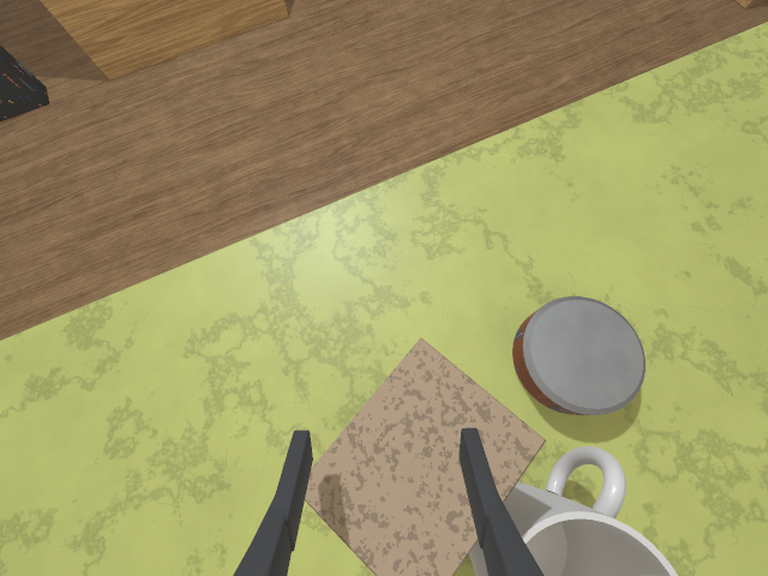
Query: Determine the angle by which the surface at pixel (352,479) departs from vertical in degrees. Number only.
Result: 90
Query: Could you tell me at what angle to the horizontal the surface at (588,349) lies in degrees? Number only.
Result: 0
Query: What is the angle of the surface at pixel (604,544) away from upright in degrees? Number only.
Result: 3
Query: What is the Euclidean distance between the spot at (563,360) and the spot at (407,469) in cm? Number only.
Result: 16.8
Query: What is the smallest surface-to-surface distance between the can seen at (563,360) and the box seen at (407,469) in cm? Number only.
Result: 4.8
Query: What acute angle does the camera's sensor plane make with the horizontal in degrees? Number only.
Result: 19
